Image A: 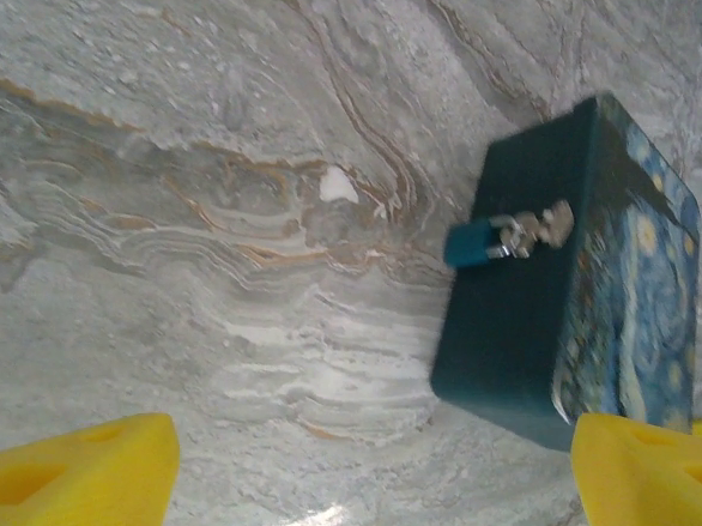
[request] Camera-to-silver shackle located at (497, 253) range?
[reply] Around 230 mm
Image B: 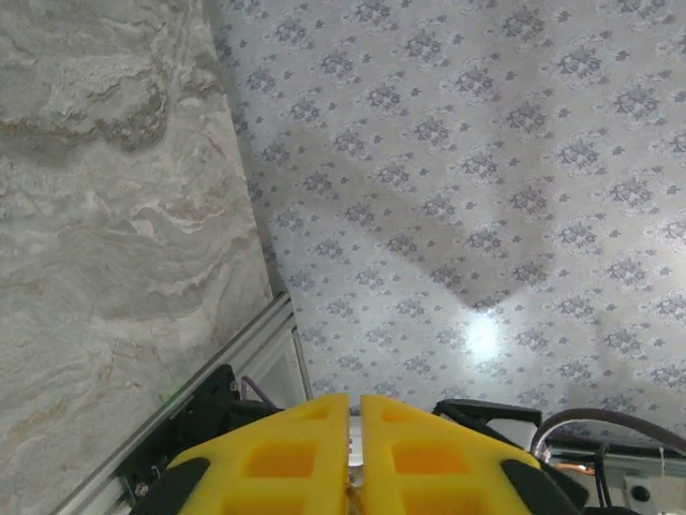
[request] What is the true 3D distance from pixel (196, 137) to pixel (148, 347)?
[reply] Around 279 mm
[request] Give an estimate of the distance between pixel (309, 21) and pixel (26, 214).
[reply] Around 463 mm
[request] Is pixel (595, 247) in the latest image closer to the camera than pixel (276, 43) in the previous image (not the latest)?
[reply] No
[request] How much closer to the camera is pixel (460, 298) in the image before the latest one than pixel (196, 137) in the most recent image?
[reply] 317 mm
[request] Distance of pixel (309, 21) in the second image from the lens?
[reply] Around 619 mm
